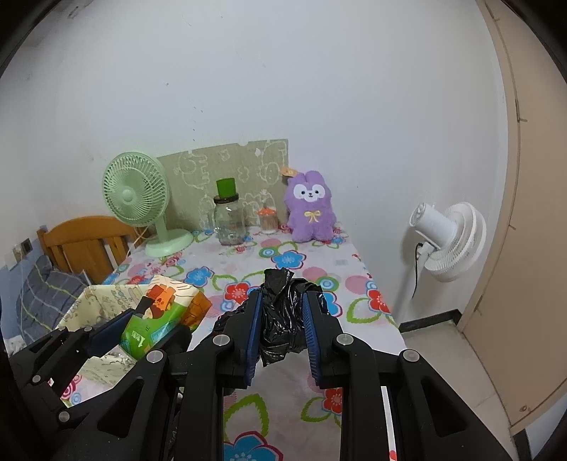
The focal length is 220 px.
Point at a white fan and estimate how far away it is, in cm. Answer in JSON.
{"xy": [455, 232], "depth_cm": 52.5}
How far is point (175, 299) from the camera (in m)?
0.132
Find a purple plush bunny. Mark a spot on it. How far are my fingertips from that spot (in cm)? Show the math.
Where the fingertips would meet: pixel (283, 303), depth ≈ 12.9 cm
Purple plush bunny: pixel (308, 194), depth ≈ 59.2 cm
Forward = object depth - fingertip depth = 59.2 - 12.9 = 46.3 cm
Right of the fingertips ≈ 7.2 cm
Down from the fingertips ≈ -17.1 cm
Distance = √(forward² + right² + down²) = √(46.3² + 7.2² + (-17.1)²) = 49.9 cm
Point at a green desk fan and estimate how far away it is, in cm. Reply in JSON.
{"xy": [134, 181], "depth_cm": 43.2}
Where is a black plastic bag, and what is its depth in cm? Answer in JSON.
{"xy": [282, 335], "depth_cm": 11.5}
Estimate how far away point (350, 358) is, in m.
0.065
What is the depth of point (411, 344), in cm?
97.9
